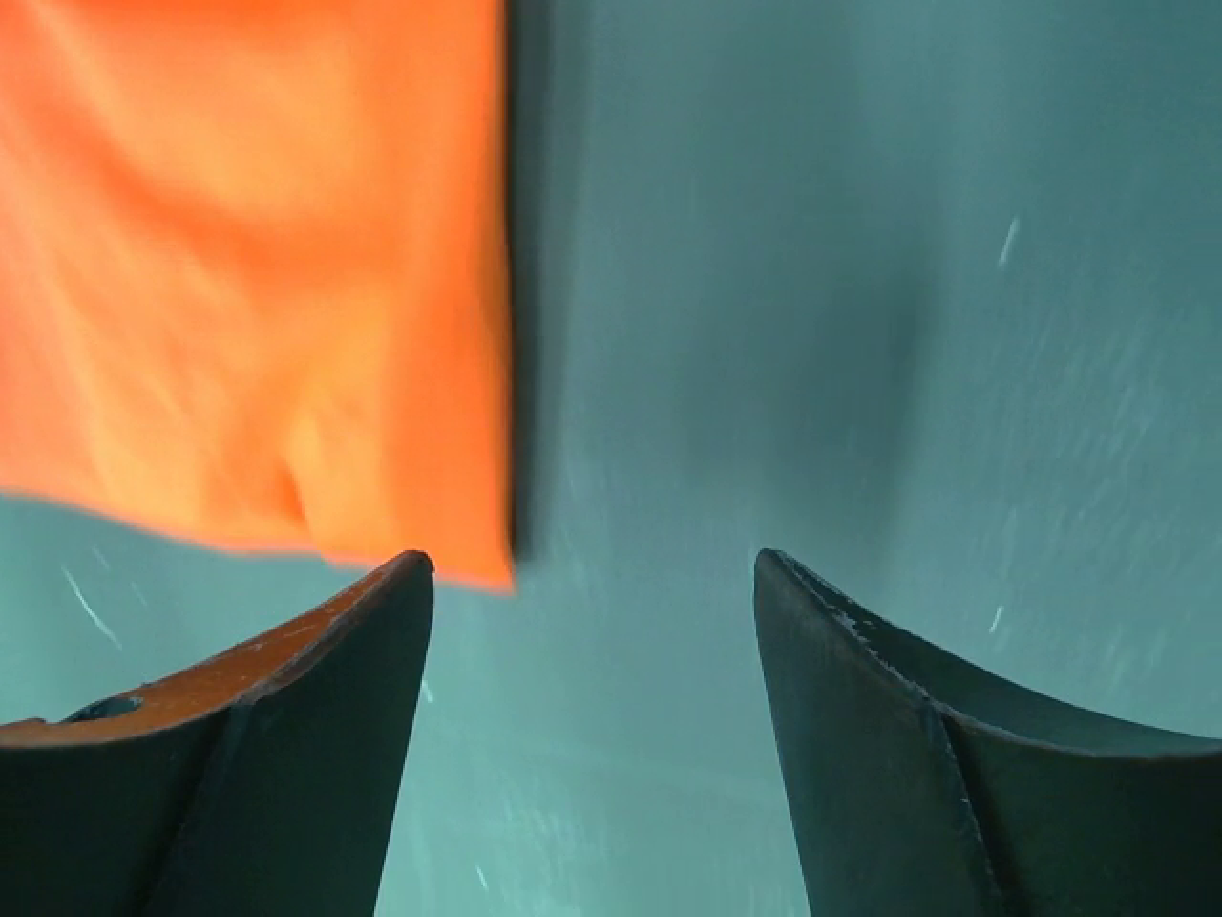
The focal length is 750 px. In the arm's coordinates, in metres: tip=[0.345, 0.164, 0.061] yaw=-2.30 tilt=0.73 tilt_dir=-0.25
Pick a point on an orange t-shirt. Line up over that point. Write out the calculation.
Orange t-shirt: pixel (256, 262)
Spot straight below the gripper: (662, 505)
Offset right in the image ~ -0.105 m
Offset up in the image ~ 0.059 m
Image right, in the arm's axes = (cos(yaw), sin(yaw)) = (cos(-2.30), sin(-2.30)) = (-0.666, -0.746)
Image up, in the arm's axes = (-sin(yaw), cos(yaw)) = (0.746, -0.666)
Move = offset right * image right + offset up * image up = -0.105 * (-0.666, -0.746) + 0.059 * (0.746, -0.666) = (0.114, 0.039) m
Target = tip + move = (0.345, 0.164) + (0.114, 0.039) = (0.459, 0.203) m
Distance to move = sqrt(0.114**2 + 0.039**2) = 0.120 m
Lined up before moving (within 0.02 m)? 0.120 >= 0.02, so no
